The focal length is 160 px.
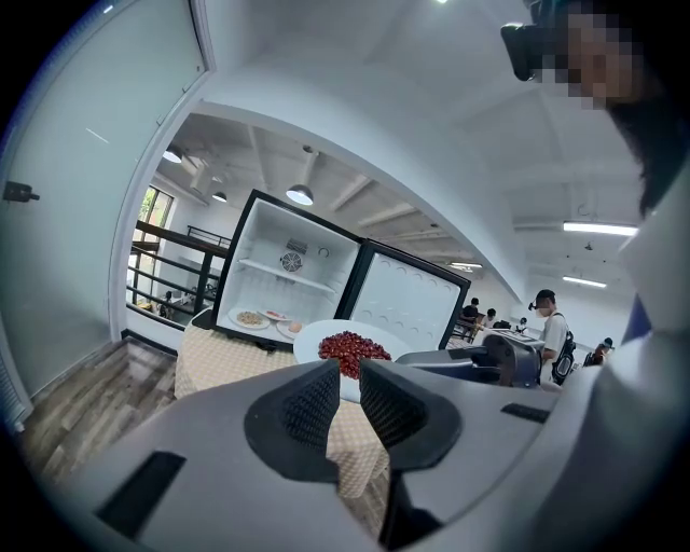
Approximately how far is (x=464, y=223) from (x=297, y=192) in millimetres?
2740

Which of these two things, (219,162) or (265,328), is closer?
(265,328)

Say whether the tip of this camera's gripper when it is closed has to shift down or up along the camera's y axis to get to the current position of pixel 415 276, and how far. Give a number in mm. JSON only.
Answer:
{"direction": "up", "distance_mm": 57}

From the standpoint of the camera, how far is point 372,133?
1332mm

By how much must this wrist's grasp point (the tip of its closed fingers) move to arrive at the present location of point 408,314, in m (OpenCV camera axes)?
(0.207, 0.075, 0.431)

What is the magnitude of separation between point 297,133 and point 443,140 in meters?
1.958

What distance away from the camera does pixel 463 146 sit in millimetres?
1781

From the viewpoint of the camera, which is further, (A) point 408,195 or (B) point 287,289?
(A) point 408,195

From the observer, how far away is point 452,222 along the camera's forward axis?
6.087 feet

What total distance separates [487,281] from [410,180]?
5303 millimetres

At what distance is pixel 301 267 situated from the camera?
0.720m

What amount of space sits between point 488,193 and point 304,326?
3.560m

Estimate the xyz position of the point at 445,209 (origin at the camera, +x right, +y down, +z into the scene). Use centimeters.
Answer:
(125.4, -86.0, 178.6)

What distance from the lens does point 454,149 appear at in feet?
5.716

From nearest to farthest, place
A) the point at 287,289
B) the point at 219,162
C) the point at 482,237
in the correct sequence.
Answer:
1. the point at 287,289
2. the point at 482,237
3. the point at 219,162

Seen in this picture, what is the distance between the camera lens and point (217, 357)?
376mm

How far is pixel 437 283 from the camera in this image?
0.534 m

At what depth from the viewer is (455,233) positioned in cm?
203.0

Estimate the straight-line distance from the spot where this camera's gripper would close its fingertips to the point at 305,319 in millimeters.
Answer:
699

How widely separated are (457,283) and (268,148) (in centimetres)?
454.3

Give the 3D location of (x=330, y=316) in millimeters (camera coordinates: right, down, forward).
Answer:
(-60, 145, 594)

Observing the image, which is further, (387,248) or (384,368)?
(387,248)

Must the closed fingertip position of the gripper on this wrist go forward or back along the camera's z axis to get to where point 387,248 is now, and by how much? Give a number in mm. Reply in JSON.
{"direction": "forward", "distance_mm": 431}

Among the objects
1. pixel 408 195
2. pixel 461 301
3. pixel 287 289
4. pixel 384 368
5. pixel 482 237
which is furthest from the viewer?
pixel 482 237

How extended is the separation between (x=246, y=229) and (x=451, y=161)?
8.692ft

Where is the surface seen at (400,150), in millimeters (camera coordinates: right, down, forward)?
(590, -1395, 1468)

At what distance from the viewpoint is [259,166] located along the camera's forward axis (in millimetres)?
3662
